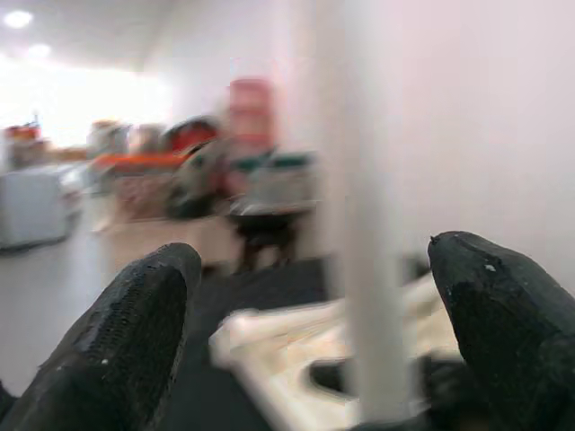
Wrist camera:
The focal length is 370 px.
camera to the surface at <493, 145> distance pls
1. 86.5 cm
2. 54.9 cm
1
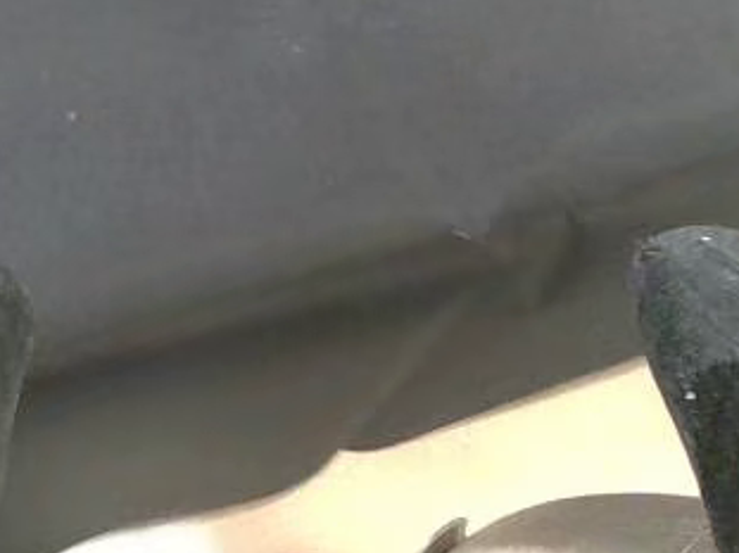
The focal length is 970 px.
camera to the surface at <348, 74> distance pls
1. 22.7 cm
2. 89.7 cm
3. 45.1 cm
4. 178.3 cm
1
